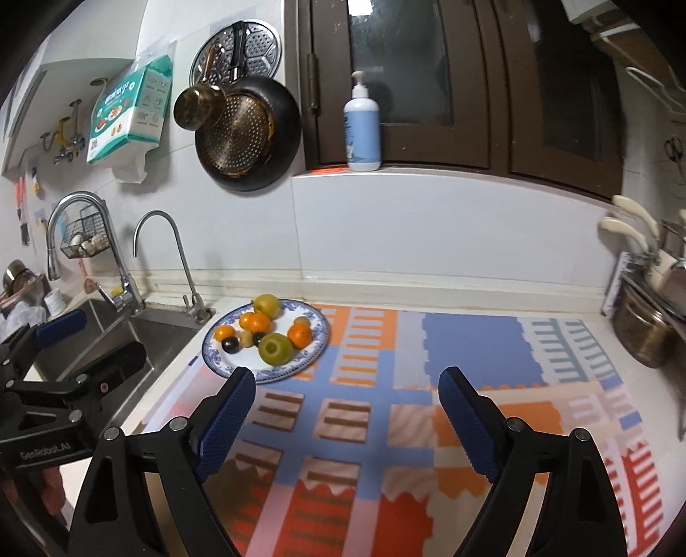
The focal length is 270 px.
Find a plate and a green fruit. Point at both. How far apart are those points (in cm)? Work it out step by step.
Plate: at (222, 362), depth ≈ 36.7 cm
Green fruit: at (275, 347), depth ≈ 35.2 cm
Offset across the image ≈ 9.7 cm
Depth offset = 36.7 - 35.2 = 1.5 cm
Distance = √(offset across the image² + depth offset²) = √(9.7² + 1.5²) = 9.8 cm
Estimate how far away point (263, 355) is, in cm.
34.9
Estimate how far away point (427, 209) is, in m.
0.42
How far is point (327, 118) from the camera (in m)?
0.42
